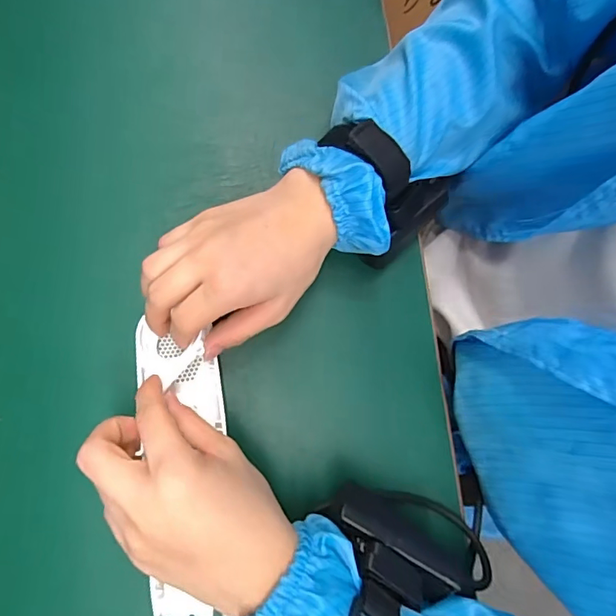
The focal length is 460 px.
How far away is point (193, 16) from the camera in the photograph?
35.7 cm

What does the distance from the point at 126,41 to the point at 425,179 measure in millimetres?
268

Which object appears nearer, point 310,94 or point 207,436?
point 207,436

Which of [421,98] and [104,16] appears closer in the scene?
[421,98]

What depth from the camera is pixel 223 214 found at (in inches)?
11.18

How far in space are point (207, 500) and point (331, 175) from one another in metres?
0.189

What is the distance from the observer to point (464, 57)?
0.296 metres

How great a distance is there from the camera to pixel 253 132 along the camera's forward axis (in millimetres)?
351

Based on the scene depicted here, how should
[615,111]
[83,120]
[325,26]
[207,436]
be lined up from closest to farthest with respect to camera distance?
[615,111]
[207,436]
[83,120]
[325,26]

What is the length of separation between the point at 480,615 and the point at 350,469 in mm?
99

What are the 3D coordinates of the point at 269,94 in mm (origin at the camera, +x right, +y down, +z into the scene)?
(-33, -177, 361)

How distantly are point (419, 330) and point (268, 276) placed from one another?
139mm

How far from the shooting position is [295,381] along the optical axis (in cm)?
34.9

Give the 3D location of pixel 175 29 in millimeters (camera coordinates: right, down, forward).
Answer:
(-114, -238, 355)

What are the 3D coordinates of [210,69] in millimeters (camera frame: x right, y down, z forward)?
(-83, -201, 358)

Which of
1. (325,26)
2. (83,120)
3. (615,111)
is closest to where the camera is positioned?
(615,111)

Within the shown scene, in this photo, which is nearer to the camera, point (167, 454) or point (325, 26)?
point (167, 454)

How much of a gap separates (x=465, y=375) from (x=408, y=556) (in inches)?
4.27

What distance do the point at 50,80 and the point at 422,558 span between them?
0.418m

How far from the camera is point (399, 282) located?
1.167 ft

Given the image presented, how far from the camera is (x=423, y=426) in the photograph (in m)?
0.359

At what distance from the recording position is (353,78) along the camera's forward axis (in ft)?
1.059

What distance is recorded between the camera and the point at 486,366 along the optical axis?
0.306 m
